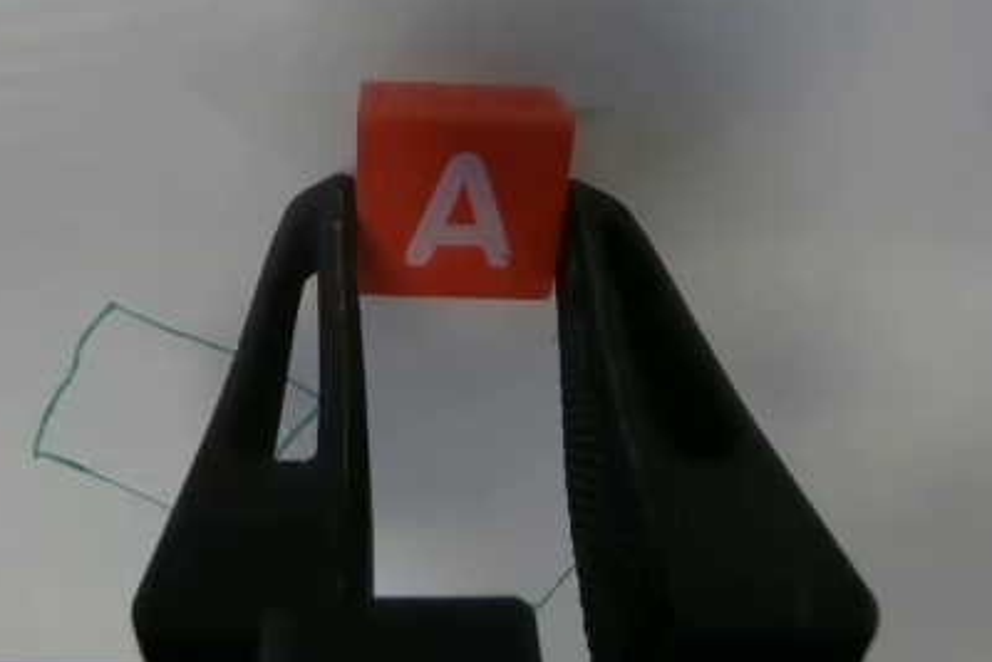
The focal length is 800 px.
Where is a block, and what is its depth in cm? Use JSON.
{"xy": [465, 145], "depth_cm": 10.7}
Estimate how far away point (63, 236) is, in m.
0.128
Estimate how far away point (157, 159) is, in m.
0.123
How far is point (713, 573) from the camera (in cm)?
6.6
